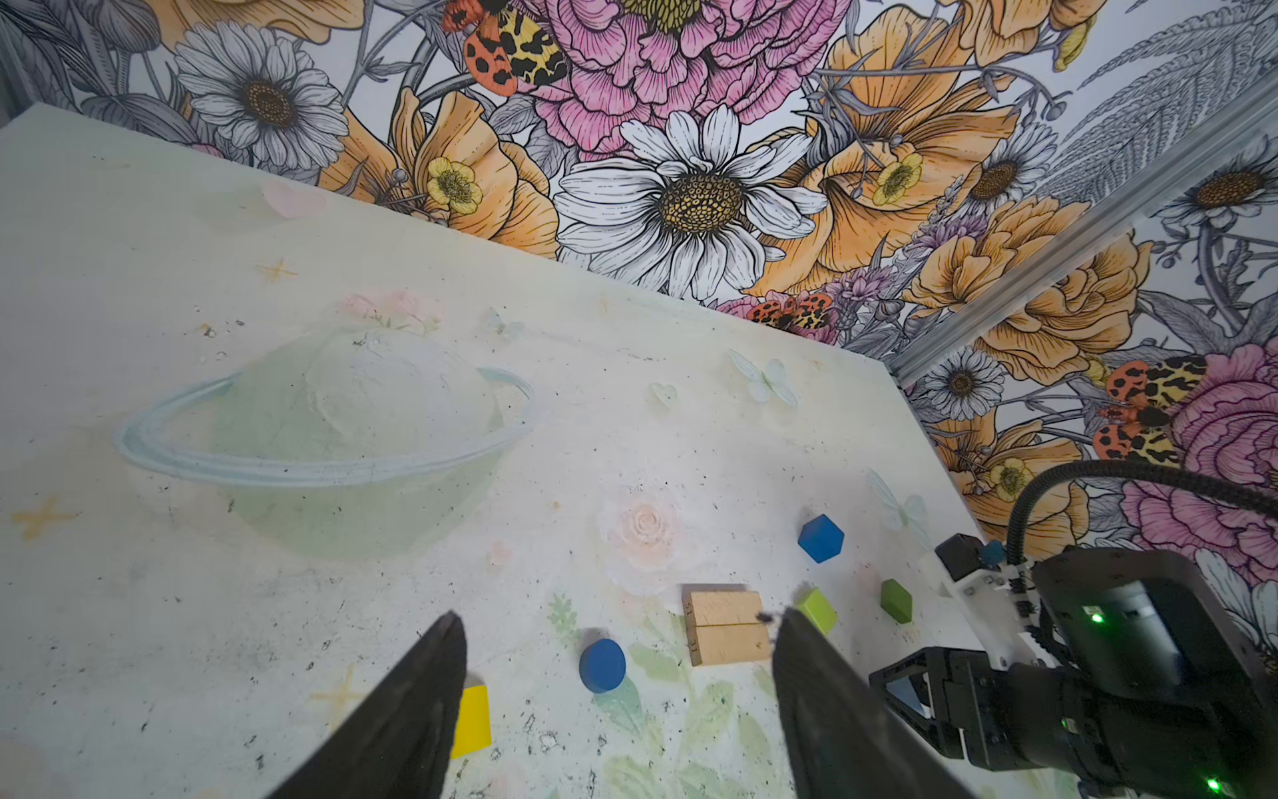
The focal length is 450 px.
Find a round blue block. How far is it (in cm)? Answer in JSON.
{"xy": [601, 667], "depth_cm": 31.1}
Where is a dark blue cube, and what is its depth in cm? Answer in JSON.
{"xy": [823, 536], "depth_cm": 46.6}
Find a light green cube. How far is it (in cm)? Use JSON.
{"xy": [819, 606], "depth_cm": 42.8}
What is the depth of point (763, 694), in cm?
37.0
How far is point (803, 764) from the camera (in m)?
0.08
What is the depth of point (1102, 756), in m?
0.27
